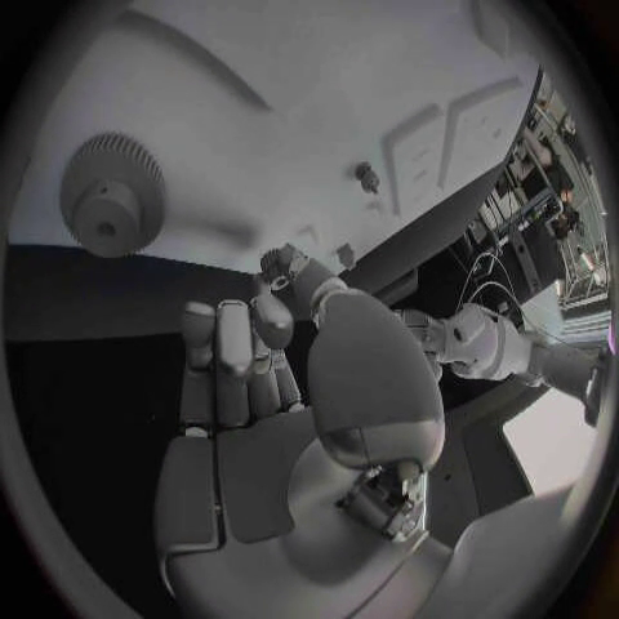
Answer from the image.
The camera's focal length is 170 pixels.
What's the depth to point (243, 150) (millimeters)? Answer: 76
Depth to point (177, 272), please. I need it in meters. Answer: 0.141
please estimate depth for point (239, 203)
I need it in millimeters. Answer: 106
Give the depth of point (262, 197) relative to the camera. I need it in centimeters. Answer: 11.1
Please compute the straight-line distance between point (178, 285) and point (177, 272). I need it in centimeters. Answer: 2.1
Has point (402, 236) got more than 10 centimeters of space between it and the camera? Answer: yep
